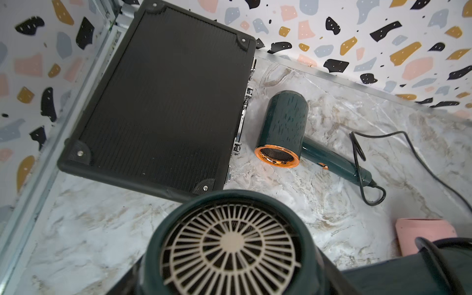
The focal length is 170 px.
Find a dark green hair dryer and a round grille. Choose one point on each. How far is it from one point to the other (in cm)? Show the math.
Dark green hair dryer: pixel (282, 143), depth ≈ 24.8 cm
Round grille: pixel (231, 248), depth ≈ 7.2 cm
Gap in the image plane ≈ 9.1 cm
Depth gap = 24.8 - 7.2 = 17.6 cm
Distance = sqrt(gap in the image plane^2 + depth gap^2) = sqrt(9.1^2 + 17.6^2) = 19.8 cm
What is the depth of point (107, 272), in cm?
22.9
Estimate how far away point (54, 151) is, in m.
0.27
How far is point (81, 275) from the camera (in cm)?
22.2
